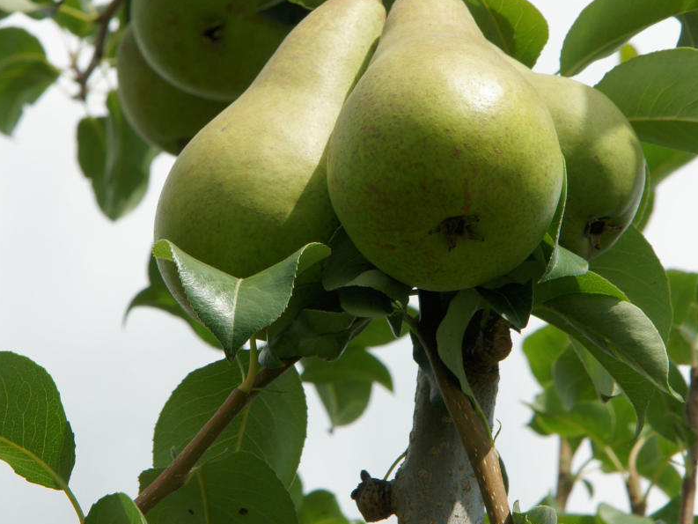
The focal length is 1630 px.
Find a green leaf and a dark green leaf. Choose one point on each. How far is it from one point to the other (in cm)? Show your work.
Green leaf: pixel (633, 15), depth ≈ 57.6 cm
Dark green leaf: pixel (238, 294), depth ≈ 44.5 cm
Gap in the image plane ≈ 15.4 cm
Depth gap = 57.6 - 44.5 = 13.1 cm
Straight-line distance = √(gap in the image plane² + depth gap²) = √(15.4² + 13.1²) = 20.2 cm
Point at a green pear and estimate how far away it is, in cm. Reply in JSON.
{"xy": [270, 149], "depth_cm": 49.1}
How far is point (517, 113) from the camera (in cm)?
46.5
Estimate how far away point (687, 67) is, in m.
0.56
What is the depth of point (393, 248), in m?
0.47
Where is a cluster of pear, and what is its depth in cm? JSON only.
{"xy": [402, 151], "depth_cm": 45.6}
